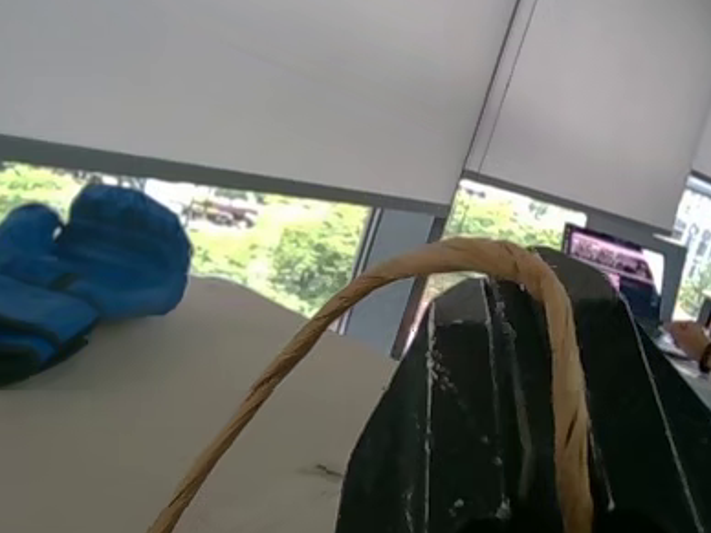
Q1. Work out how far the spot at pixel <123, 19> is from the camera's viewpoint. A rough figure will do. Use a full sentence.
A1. The scene depth at the spot at pixel <123, 19> is 797 millimeters.

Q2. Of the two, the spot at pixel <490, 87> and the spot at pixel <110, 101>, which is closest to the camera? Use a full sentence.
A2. Of the spot at pixel <490, 87> and the spot at pixel <110, 101>, the shallower in depth is the spot at pixel <110, 101>.

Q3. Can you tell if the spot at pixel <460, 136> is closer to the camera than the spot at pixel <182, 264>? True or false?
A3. False.

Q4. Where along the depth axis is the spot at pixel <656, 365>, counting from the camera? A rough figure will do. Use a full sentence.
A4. In this image, the depth of the spot at pixel <656, 365> is roughly 65 millimeters.

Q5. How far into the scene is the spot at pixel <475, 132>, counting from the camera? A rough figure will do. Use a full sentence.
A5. The distance from the camera to the spot at pixel <475, 132> is 1240 millimeters.

